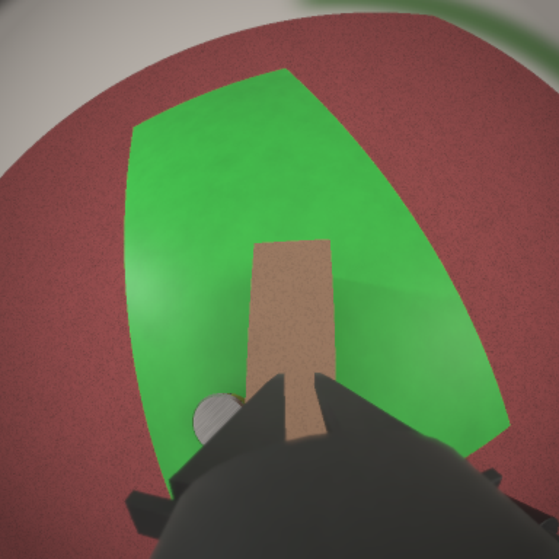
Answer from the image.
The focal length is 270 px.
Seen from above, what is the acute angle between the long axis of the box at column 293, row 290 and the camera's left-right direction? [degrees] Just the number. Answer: 89
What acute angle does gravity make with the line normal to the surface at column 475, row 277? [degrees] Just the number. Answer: 0
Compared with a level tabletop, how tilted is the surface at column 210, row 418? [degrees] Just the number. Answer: 0
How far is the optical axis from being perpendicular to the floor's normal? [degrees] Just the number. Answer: 66
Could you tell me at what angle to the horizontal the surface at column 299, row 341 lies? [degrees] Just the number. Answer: 0
